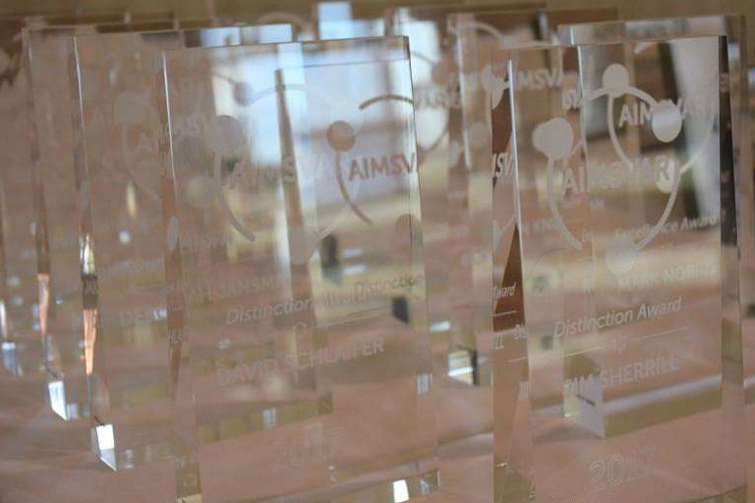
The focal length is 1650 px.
1. Along the viewing direction, how far away is the clear acrylic award at x=59, y=211? Report lengths in millimetres.
814 mm
2. Tell me whether the transparent award stand at x=130, y=229 is closer to the camera than the spot at x=521, y=175.
Nope
3. Could you work out the distance between the transparent award stand at x=130, y=229 and the clear acrylic award at x=59, y=211? Report lengths in millimetres.
79 mm
4. Give me the depth of the spot at x=309, y=255. Report lengths in millimetres.
637 mm
5. Has the spot at x=387, y=84 got more than 900 mm of space between it and the camera?
Nope
6. The spot at x=243, y=227 is how far from the camera? Report lengths in millimetres.
626 mm
7. In the actual world, the spot at x=243, y=227 is how far from the spot at x=309, y=255? Report lengths in millimetres.
29 mm
